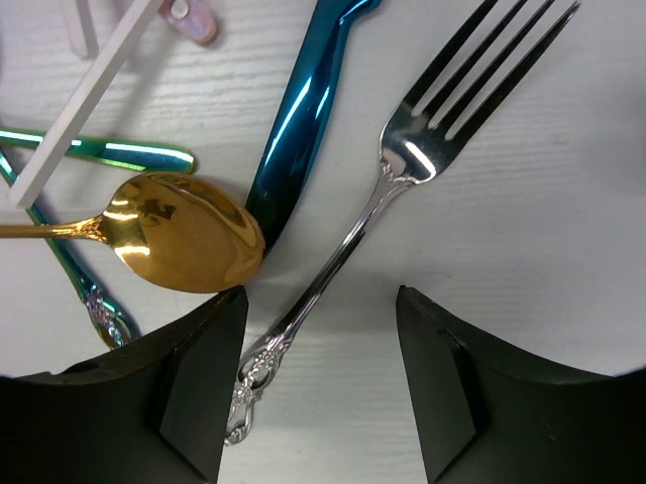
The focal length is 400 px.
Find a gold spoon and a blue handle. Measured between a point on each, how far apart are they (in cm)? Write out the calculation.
Gold spoon: at (186, 232), depth ~ 11.8 cm
Blue handle: at (303, 112), depth ~ 13.2 cm
Gap across the image ~ 5.3 cm
Depth gap = 13.2 - 11.8 = 1.4 cm
Distance = sqrt(gap across the image**2 + depth gap**2) = sqrt(5.3**2 + 1.4**2) = 5.5 cm
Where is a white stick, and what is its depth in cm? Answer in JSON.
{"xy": [81, 101], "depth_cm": 13.7}
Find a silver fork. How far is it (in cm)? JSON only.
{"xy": [404, 151], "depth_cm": 13.7}
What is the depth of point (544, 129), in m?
0.134
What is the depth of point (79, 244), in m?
0.151
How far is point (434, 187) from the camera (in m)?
0.140
